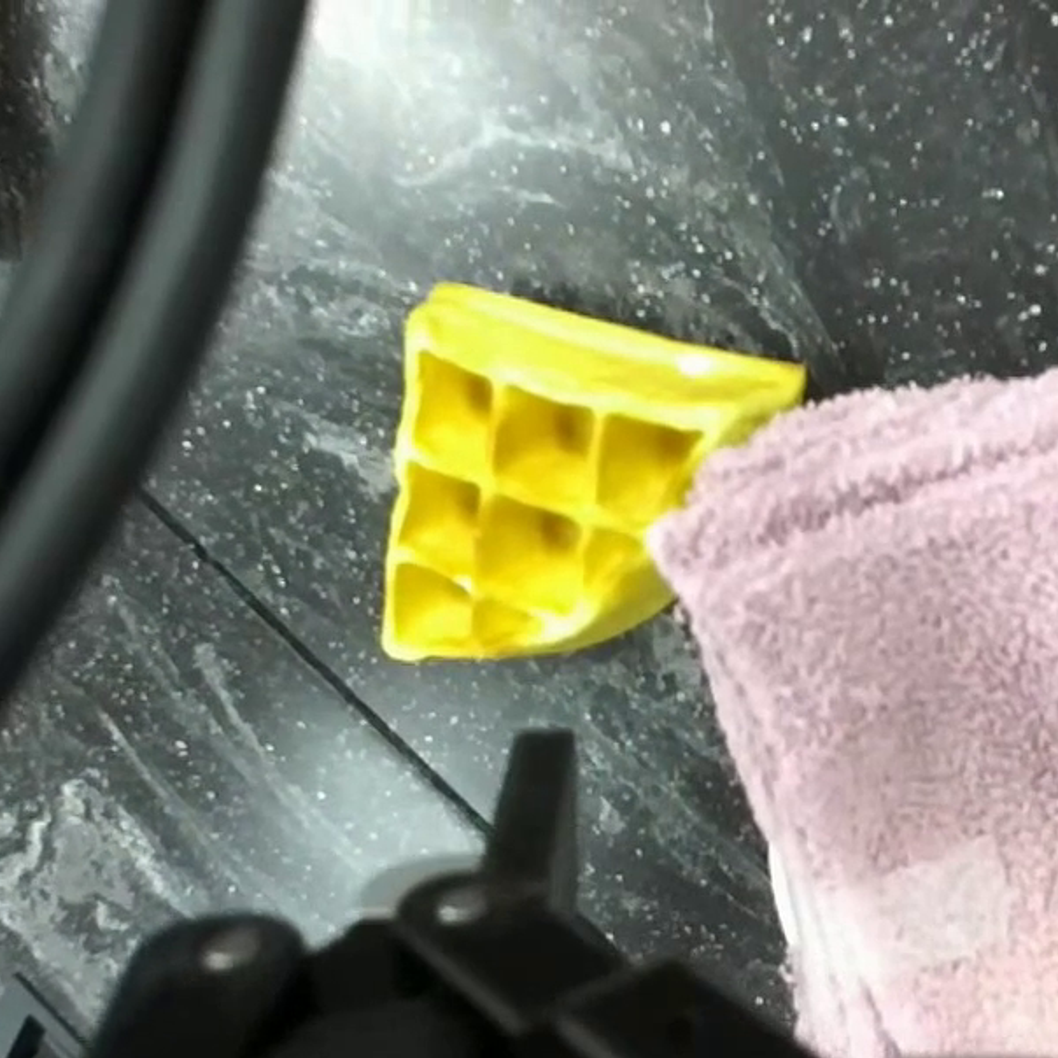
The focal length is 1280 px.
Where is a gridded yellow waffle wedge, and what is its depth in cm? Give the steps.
Pixel: (528, 489)
Endpoints: (578, 650), (607, 323)
Apparent span = √((607 - 578)² + (650 - 323)²) = 328 px
Real span ≈ 6.5 cm
Distance from the camera = focal length · real span / apparent span = 1280 · 6.5 / 328 = 25.4 cm
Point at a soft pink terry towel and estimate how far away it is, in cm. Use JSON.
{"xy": [983, 699], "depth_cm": 15.7}
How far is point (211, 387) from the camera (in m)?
0.332
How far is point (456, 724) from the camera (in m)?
0.334
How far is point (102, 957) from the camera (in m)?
0.447
